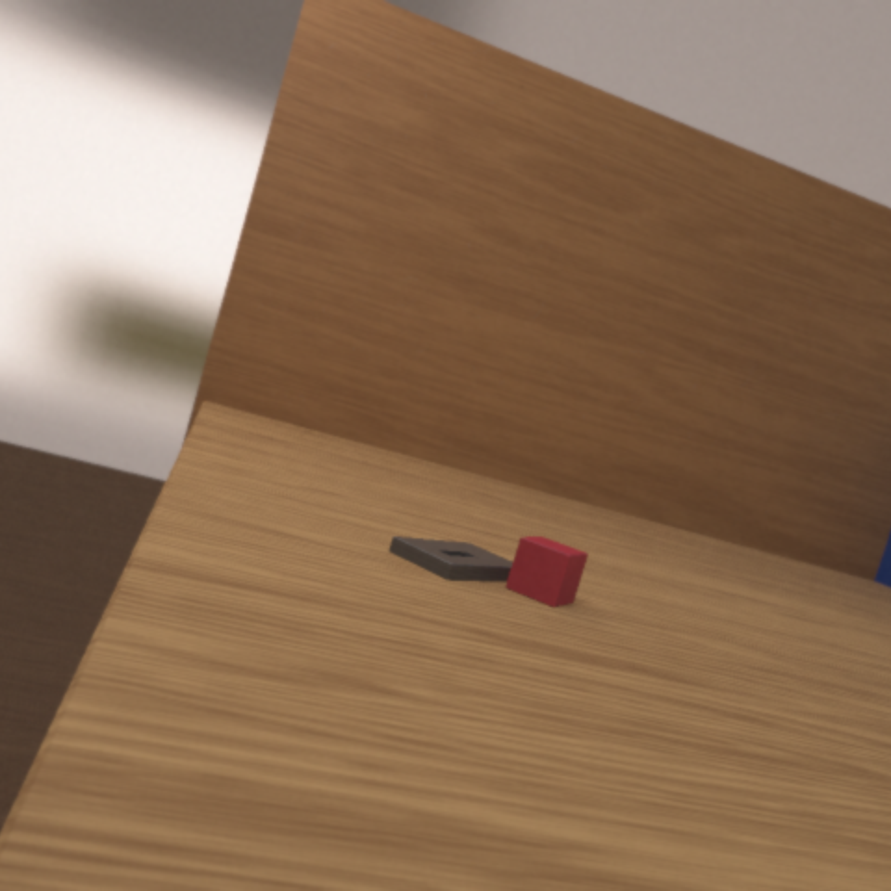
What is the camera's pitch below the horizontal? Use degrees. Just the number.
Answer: 4
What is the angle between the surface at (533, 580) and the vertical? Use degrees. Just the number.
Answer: 0
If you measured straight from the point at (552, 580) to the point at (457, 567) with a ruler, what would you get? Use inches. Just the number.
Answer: 2
